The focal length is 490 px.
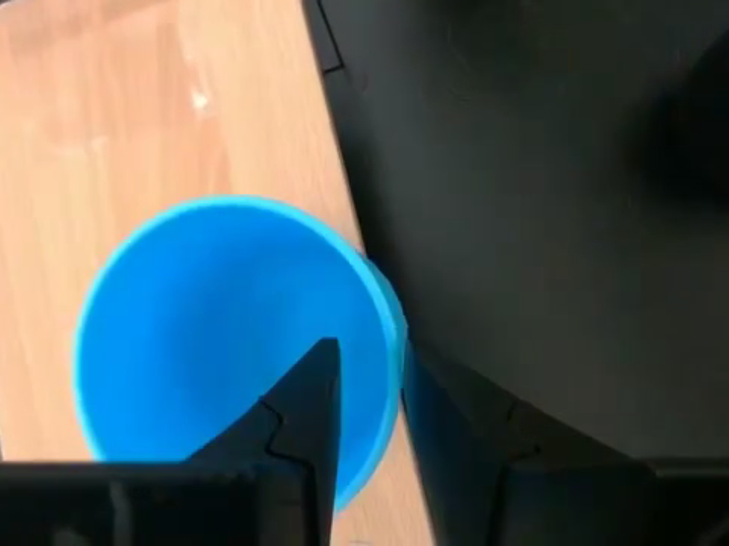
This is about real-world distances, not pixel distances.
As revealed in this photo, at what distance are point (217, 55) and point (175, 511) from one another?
22.2 centimetres

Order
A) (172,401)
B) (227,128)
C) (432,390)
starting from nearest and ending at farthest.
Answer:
1. (432,390)
2. (172,401)
3. (227,128)

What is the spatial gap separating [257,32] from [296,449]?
206mm

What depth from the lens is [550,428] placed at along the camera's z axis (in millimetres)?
67

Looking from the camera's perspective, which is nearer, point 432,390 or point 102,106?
point 432,390

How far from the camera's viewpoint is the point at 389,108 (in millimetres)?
356

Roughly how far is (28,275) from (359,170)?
220 mm

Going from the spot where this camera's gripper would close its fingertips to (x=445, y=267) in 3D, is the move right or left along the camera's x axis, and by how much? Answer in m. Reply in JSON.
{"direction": "right", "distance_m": 0.053}

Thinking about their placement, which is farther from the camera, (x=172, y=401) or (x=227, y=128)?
(x=227, y=128)

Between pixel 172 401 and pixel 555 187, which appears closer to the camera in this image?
pixel 172 401

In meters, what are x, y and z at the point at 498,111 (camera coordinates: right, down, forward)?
(0.091, -0.111, 0.345)

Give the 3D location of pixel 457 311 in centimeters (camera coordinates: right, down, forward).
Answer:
(6.3, 2.7, 34.4)

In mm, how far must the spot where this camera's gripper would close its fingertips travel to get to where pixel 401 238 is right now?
247

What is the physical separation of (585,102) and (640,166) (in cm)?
5.5

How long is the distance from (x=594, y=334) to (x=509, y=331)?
0.174ft

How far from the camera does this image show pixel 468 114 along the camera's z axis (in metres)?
0.347

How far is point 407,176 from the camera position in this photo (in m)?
0.352

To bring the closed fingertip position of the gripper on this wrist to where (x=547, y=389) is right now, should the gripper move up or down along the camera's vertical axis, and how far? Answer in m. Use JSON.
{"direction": "down", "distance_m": 0.057}

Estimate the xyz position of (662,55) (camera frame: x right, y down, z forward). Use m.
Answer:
(0.192, -0.141, 0.330)

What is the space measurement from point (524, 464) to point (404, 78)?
33.9 cm

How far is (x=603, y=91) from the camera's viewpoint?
0.335 metres

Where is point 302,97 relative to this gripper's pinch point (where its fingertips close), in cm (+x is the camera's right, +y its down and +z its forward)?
(-2.9, -9.6, 10.2)

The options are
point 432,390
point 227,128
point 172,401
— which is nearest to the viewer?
point 432,390

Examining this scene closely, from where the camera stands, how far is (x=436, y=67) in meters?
0.352

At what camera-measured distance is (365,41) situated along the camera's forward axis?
14.18 inches

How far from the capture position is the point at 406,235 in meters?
0.351

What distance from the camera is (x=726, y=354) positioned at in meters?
0.319
